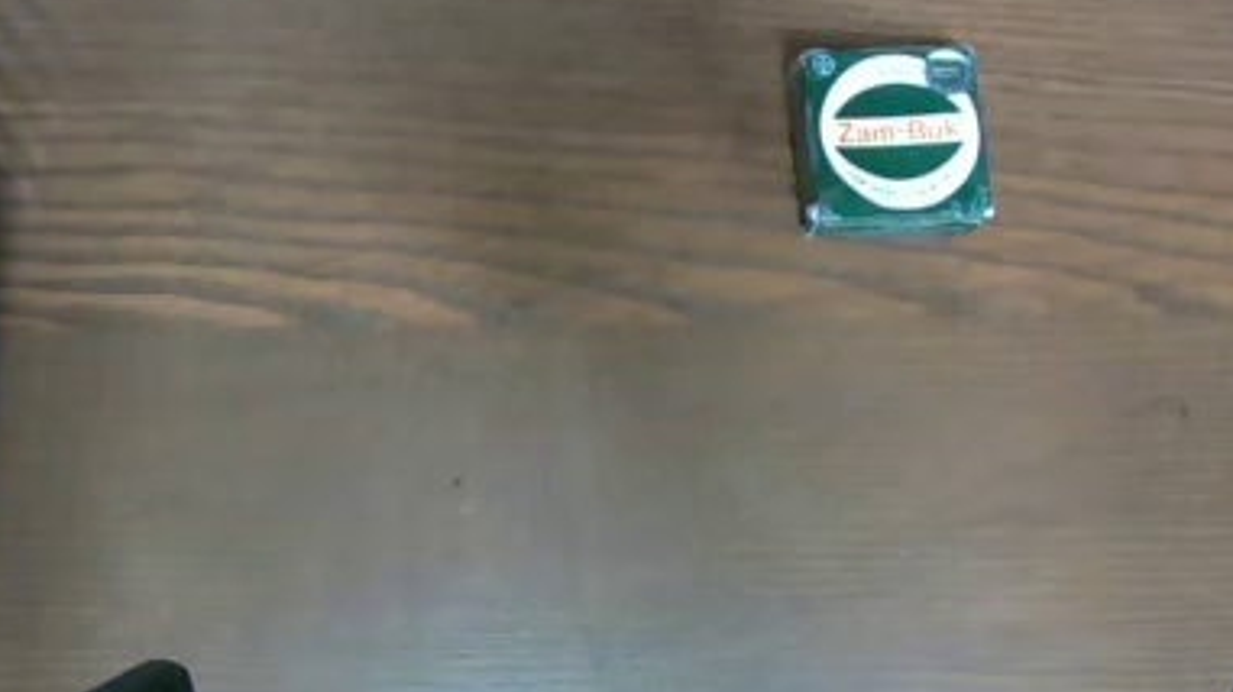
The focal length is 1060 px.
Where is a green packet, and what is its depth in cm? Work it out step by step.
Position in the image: (891, 140)
Edge pixels: (796, 145), (981, 138)
Apparent size = √((981 − 796)² + (145 − 138)²) = 185 px
Actual size ≈ 6.4 cm
Depth = focal length × actual size / apparent size = 1060 × 6.4 / 185 = 36.7 cm
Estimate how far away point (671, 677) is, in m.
0.351
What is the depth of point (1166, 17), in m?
0.408
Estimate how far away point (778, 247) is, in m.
0.378
